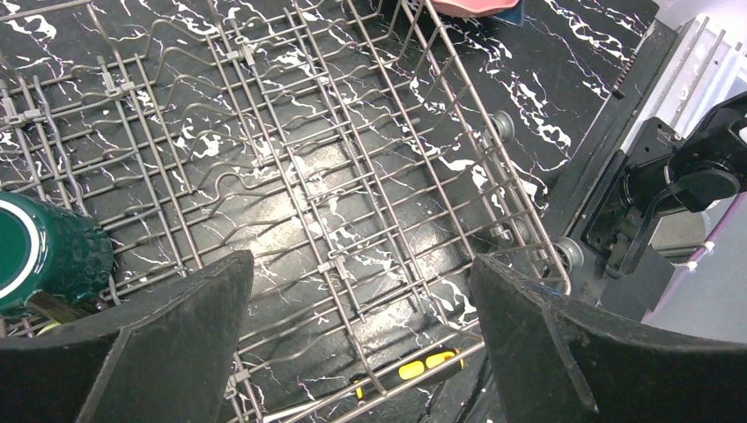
Operator: How far ahead of your fingertips is the dark green mug at pixel (55, 242), counting only the way the gripper faces? Reply in plain English.
Robot: That'd be 6.2 cm.
Operator: Tell me which way, left or right, the TCP should go for the dark green mug at pixel (55, 242). Reply in plain English.
Robot: From what I can see, left.
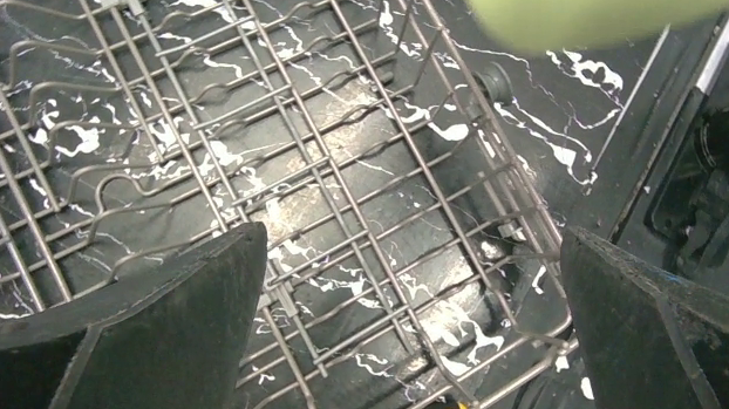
Operator: How far ahead of your fingertips is the dish rack at pixel (210, 84), counting only the way the gripper faces? Reply in plain English.
Robot: That'd be 18.5 cm.
Operator: Tell me which way, left or right, the TCP should go for the dish rack at pixel (210, 84). Reply in plain English.
Robot: From what I can see, left.
